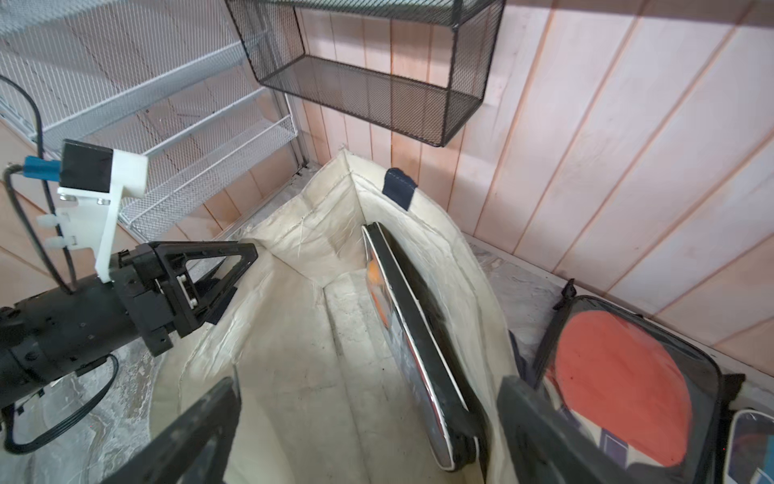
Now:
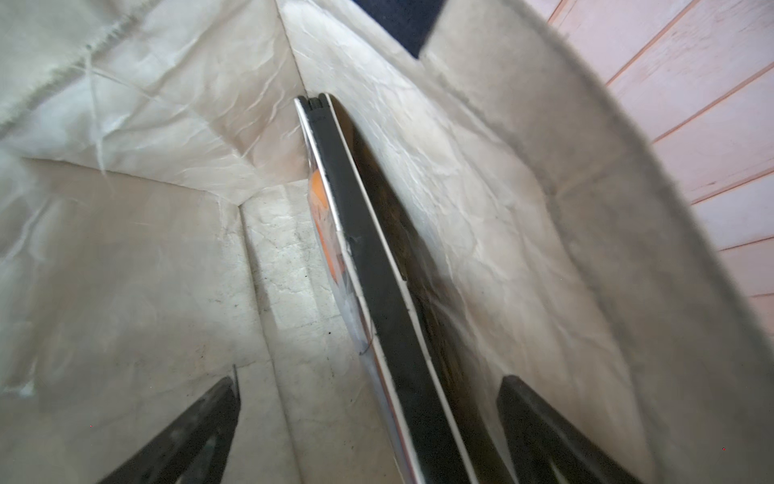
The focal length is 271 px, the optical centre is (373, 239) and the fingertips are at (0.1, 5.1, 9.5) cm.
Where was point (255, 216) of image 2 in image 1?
[332, 294]
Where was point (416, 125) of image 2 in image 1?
[414, 231]
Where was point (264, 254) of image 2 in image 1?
[338, 318]
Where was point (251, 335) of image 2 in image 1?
[333, 368]
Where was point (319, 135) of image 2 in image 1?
[374, 240]
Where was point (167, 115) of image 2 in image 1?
[315, 237]
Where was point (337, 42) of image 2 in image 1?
[380, 203]
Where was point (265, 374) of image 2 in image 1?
[342, 394]
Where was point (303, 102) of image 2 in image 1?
[366, 226]
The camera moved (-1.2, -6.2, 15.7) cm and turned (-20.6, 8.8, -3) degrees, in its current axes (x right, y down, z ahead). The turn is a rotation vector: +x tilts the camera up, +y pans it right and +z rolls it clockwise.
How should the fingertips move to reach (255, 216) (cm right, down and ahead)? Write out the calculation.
Same point in image 1: (332, 294)
Lens distortion: small
Without the rotation = (332, 294) rotated by (20.6, -8.8, 3) degrees = (288, 192)
Shift in x = 288 - 255 = 33 px
Pixels from centre = 288 - 373 = -85 px
Depth = (focal length * move right - pixels from centre * move ahead) / shift = (271 * (-1.2) - (-85) * 15.7) / 33 = (-325.2 - (-1334.5)) / 33 = 1009.3 / 33 = 30.6 cm
Right of the camera ≈ -13.3 cm
Down from the camera ≈ -2.4 cm
From the fingertips = (right, down, depth) - fingertips = (-13.3, -2.4, 30.6) - (0.1, 5.1, 9.5) = (-13.4, -7.5, 21.1) cm
Is that point where the fingertips would close? no
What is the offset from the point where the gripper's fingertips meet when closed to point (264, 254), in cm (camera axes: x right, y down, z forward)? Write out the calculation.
Same point in image 1: (338, 318)
Lens distortion: small, but non-square pixels can throw off triangulation
Estimated depth ≈ 29.2 cm
Right of the camera = (x - centre x) * depth / focal length = (264 - 373) * 29.2 / 271 = -11.7 cm
Down from the camera = (y - centre y) * depth / focal length = (254 - 239) * 29.2 / 271 = 1.6 cm
From the fingertips = (right, down, depth) - fingertips = (-11.7, 1.6, 29.2) - (0.1, 5.1, 9.5) = (-11.8, -3.5, 19.7) cm
Is that point where the fingertips would close? no
